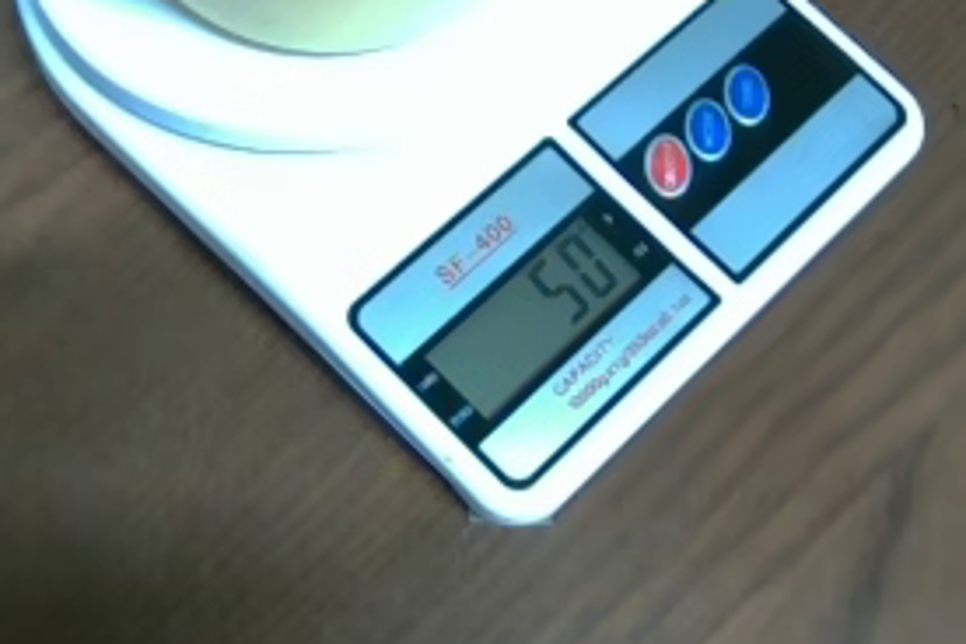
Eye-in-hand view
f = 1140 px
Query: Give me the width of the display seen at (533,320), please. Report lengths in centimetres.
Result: 2.0 centimetres
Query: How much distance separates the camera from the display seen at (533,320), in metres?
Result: 0.251 metres
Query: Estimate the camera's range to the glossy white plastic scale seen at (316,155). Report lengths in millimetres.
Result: 260 millimetres
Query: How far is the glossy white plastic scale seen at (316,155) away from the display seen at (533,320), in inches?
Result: 2.5 inches
